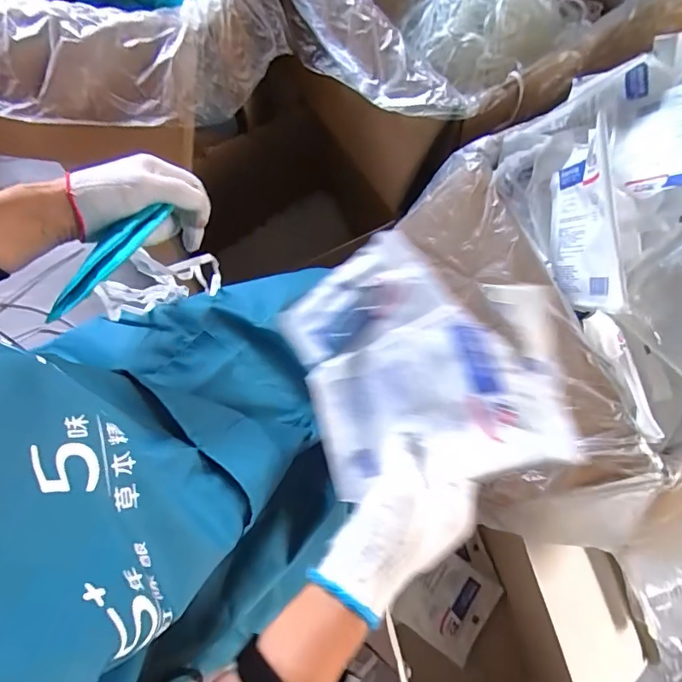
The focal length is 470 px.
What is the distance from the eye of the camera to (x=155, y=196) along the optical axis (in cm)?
40.5

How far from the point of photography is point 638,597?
2.219 ft

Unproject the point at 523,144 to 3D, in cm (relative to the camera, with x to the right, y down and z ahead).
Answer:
(21.6, -23.3, 56.1)

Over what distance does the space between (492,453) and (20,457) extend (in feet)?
0.984

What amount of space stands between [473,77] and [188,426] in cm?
63.4

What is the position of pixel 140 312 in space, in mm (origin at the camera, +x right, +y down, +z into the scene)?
(-219, -31, 520)

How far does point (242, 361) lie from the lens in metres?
0.523

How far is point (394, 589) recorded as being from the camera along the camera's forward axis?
326mm

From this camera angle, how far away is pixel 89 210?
1.323 ft

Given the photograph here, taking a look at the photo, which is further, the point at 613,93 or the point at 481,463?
the point at 613,93

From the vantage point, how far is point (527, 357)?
34.7cm

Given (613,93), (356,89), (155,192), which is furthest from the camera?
(356,89)

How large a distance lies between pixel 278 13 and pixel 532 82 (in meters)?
0.368

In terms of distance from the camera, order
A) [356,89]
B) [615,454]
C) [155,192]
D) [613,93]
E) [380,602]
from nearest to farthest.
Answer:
[380,602] → [155,192] → [615,454] → [613,93] → [356,89]

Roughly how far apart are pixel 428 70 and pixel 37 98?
51.8 cm

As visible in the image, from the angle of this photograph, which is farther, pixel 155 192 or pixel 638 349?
pixel 638 349

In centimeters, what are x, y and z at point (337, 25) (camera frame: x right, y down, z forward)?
(-0.5, -44.9, 67.5)

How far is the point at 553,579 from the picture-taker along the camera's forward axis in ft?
1.990

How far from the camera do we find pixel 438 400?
0.377 meters

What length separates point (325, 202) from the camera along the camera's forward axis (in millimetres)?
909

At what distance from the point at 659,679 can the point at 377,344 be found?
0.781 meters

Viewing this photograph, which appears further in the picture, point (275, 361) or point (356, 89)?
point (356, 89)
